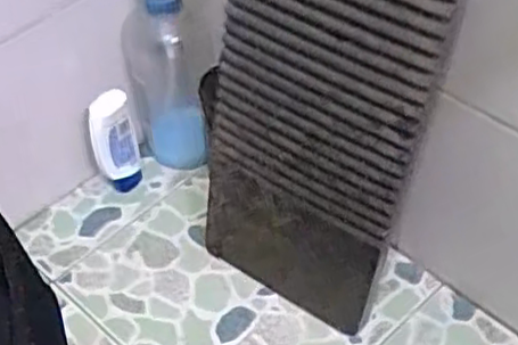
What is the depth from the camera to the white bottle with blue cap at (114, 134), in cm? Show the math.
Opposite edges: (103, 92), (125, 192)
Actual size across the line of sight ≈ 11.1 cm
Size in pixels = √((125 − 103)² + (192 − 92)²) = 102 px
Focal length ≈ 800 px
Distance from the camera = focal length × actual size / size in pixels = 800 × 11.1 / 102 = 87.1 cm
